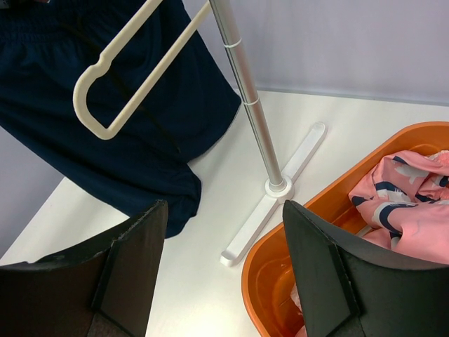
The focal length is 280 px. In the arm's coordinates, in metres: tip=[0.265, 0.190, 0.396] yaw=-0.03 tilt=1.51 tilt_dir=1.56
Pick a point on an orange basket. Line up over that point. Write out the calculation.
Orange basket: at (267, 277)
Where the gripper would land: (290, 315)
Error right in the image ≈ -0.020 m
Error up in the image ≈ 0.041 m
Image right, in the arm's axes = (cos(yaw), sin(yaw)) = (cos(-0.03), sin(-0.03)) = (1.000, -0.030)
Image up, in the arm's axes = (-sin(yaw), cos(yaw)) = (0.030, 1.000)
Move = error right · image right + error up · image up = -0.020 · (1.000, -0.030) + 0.041 · (0.030, 1.000) = (-0.019, 0.042) m
Goal = tip + move = (0.265, 0.190) + (-0.019, 0.042) = (0.246, 0.232) m
Distance to move = √((-0.019)² + 0.042²) = 0.046 m
Already lined up (within 0.02 m)? 0.046 ≥ 0.02, so no
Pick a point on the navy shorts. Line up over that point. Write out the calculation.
Navy shorts: at (50, 41)
Where the gripper would land: (290, 315)
Error right in the image ≈ -0.213 m
Error up in the image ≈ 0.250 m
Image right, in the arm's axes = (cos(yaw), sin(yaw)) = (cos(-0.03), sin(-0.03)) = (1.000, -0.030)
Image up, in the arm's axes = (-sin(yaw), cos(yaw)) = (0.030, 1.000)
Move = error right · image right + error up · image up = -0.213 · (1.000, -0.030) + 0.250 · (0.030, 1.000) = (-0.205, 0.256) m
Goal = tip + move = (0.265, 0.190) + (-0.205, 0.256) = (0.060, 0.446) m
Distance to move = √((-0.205)² + 0.256²) = 0.328 m
Already lined up (within 0.02 m)? 0.328 ≥ 0.02, so no
